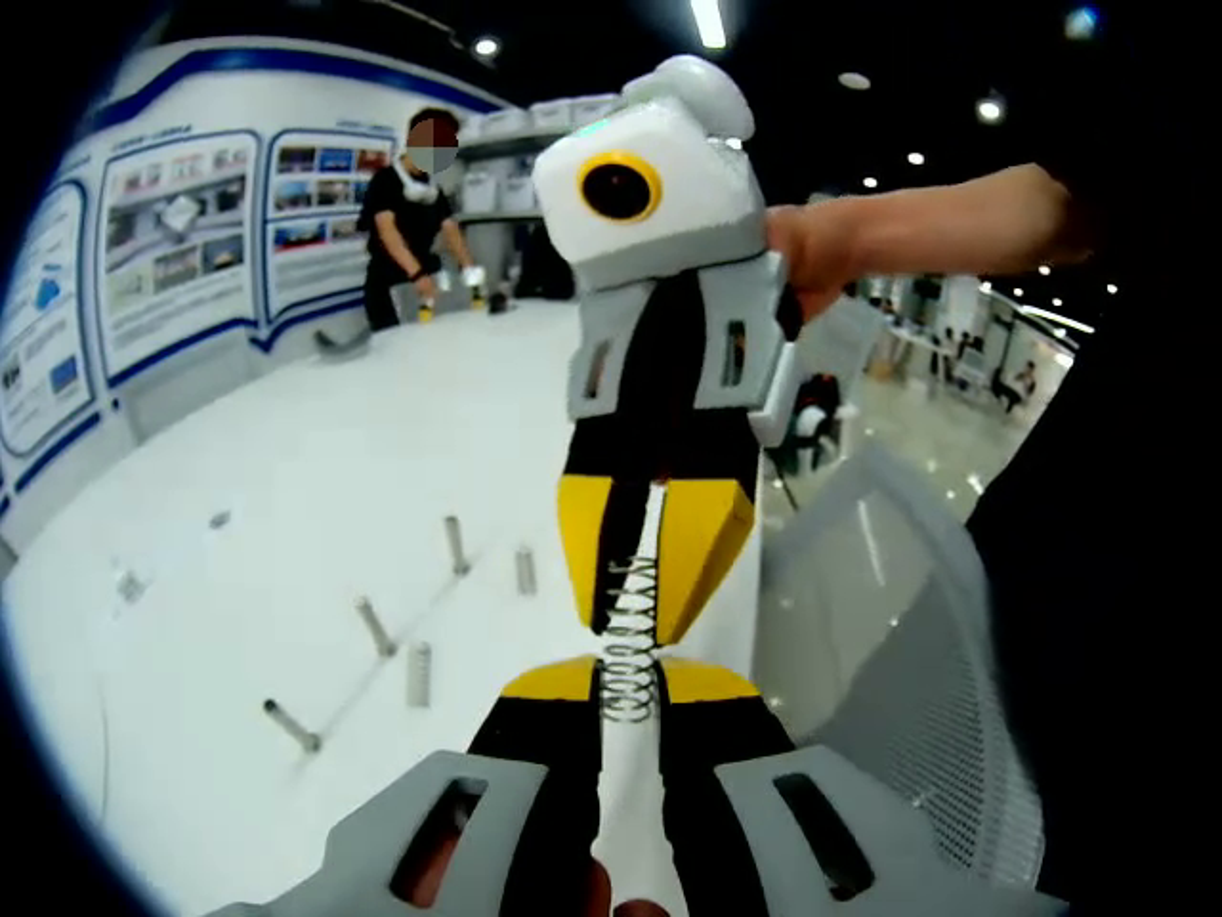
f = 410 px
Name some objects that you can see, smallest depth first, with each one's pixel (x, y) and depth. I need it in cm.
metal bolt: [382, 640]; 23.9 cm
white storage box: [480, 190]; 214.6 cm
white storage box: [518, 191]; 215.3 cm

